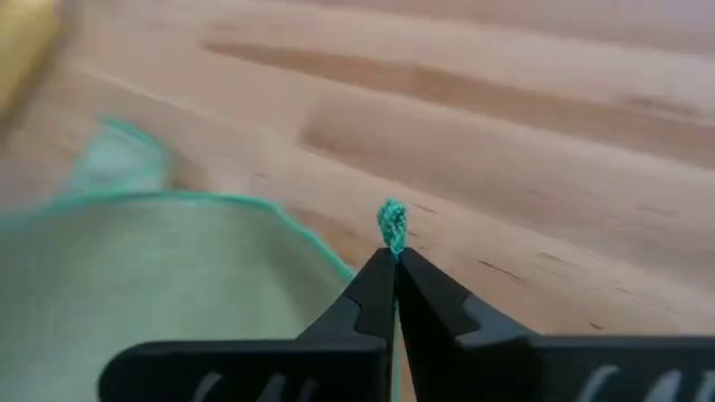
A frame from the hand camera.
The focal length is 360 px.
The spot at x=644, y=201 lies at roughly 143 mm from the camera.
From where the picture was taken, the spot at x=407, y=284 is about 86 mm away.
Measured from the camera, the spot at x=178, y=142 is 254 mm away.
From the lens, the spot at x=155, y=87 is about 277 mm away.
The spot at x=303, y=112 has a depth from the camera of 217 mm.
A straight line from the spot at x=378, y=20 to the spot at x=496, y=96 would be 85 mm long.
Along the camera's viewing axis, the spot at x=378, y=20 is 209 mm out.
